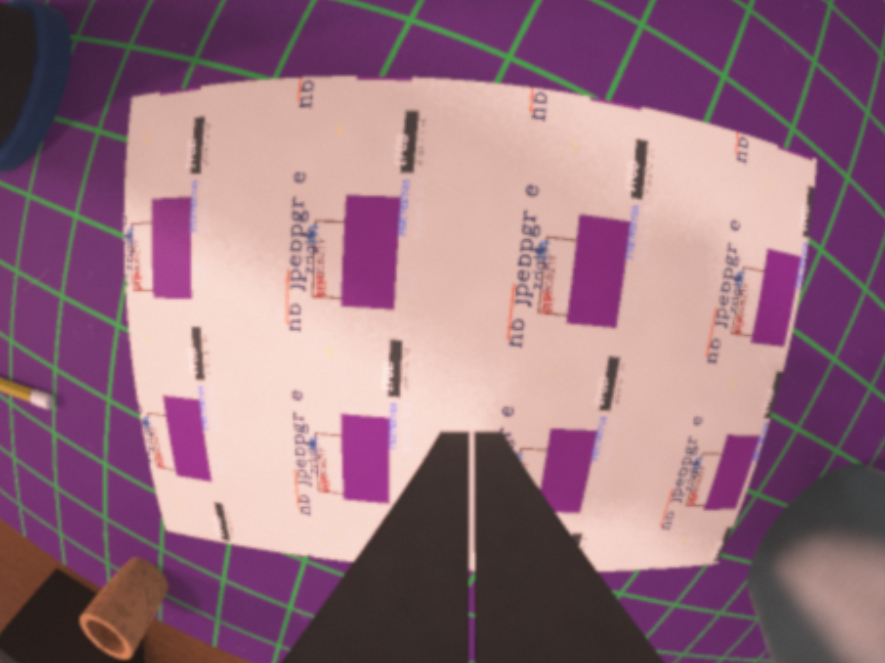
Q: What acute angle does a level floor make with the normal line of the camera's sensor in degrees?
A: 76 degrees.
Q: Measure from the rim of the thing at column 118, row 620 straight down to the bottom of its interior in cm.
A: 4.7 cm.
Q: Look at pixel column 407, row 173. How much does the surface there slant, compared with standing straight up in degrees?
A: 90 degrees.
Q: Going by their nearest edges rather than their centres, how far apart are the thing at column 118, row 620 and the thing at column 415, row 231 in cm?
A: 3.4 cm.
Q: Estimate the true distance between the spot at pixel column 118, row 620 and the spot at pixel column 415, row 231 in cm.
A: 23.6 cm.
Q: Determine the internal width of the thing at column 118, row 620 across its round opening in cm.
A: 2.5 cm.
